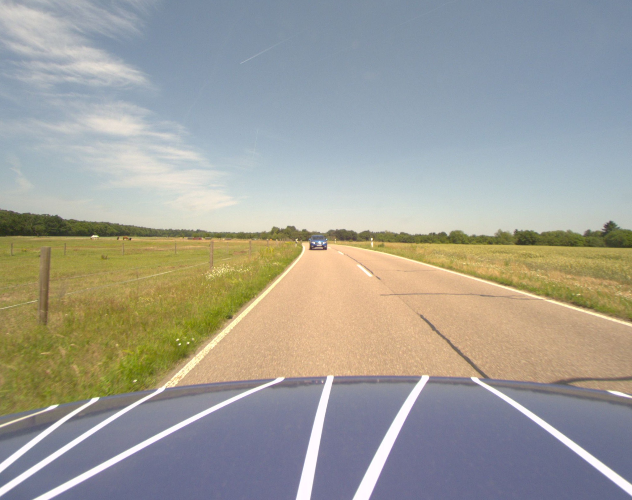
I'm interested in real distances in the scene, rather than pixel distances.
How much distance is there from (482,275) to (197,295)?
9082 millimetres

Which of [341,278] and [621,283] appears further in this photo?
[621,283]

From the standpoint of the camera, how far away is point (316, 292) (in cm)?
805

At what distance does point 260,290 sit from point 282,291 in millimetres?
644

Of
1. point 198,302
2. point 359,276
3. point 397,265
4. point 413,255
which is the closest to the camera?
point 198,302

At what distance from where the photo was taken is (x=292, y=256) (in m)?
17.4

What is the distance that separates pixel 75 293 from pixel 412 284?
1155 centimetres

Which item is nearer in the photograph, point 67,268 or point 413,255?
point 413,255

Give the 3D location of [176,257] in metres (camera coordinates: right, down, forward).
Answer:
(-13.75, 0.71, 28.83)

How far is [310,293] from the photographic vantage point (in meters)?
8.09

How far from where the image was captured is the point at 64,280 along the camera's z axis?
14.2 metres

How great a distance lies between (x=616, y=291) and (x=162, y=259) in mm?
31462

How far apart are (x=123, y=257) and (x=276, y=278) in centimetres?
2629

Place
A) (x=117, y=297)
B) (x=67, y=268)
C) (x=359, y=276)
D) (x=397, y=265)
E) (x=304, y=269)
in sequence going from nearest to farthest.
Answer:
1. (x=117, y=297)
2. (x=359, y=276)
3. (x=304, y=269)
4. (x=397, y=265)
5. (x=67, y=268)

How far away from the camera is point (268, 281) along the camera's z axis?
9.34 metres

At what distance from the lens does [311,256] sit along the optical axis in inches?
812

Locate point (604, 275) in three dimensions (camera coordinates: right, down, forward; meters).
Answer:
(12.98, 1.13, 12.01)

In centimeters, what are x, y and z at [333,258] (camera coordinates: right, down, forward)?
(128, 52, 1934)

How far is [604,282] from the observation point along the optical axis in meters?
11.9

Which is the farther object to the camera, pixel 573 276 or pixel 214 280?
pixel 573 276

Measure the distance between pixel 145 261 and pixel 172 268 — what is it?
9.06 metres

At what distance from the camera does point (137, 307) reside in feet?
21.8

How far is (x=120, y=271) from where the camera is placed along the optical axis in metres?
18.0
